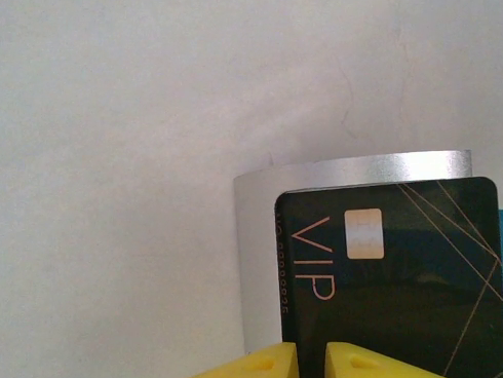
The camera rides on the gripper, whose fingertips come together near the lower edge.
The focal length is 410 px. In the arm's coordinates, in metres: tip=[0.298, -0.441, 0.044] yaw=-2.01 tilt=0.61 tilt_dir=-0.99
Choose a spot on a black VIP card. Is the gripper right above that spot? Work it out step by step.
Black VIP card: pixel (407, 275)
Spot straight below the gripper: (311, 362)
Offset right in the picture: about 0.015 m
Offset up in the picture: about 0.022 m
Picture right, in the arm's axes = (cos(yaw), sin(yaw)) = (cos(-2.01), sin(-2.01)) = (-0.425, -0.905)
Picture up, in the arm's axes = (-sin(yaw), cos(yaw)) = (0.905, -0.425)
Move = offset right * picture right + offset up * picture up = 0.015 * (-0.425, -0.905) + 0.022 * (0.905, -0.425) = (0.014, -0.023) m
Goal = tip + move = (0.298, -0.441) + (0.014, -0.023) = (0.312, -0.464) m
Distance to move = sqrt(0.014^2 + (-0.023)^2) = 0.027 m
Lined up (within 0.02 m)? 0.027 >= 0.02, so no
